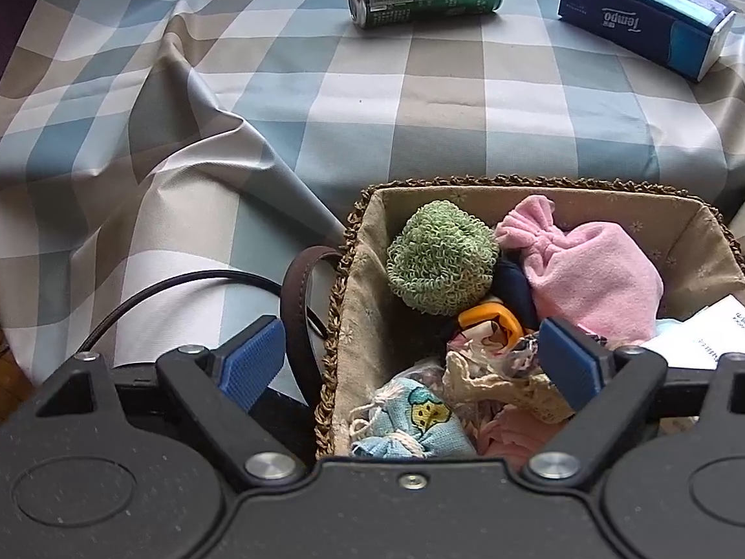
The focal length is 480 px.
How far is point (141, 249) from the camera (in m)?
0.227
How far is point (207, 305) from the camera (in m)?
0.214
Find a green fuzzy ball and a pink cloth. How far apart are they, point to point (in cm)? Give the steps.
Green fuzzy ball: at (443, 254), depth ≈ 24.4 cm
Pink cloth: at (588, 275), depth ≈ 23.1 cm
Offset in the image plane ≈ 7.3 cm
Depth offset = 24.4 - 23.1 = 1.3 cm
Straight-line distance = √(offset in the image plane² + depth offset²) = √(7.3² + 1.3²) = 7.4 cm
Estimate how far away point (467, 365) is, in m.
0.213
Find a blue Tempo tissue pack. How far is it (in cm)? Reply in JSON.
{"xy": [645, 12], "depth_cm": 37.3}
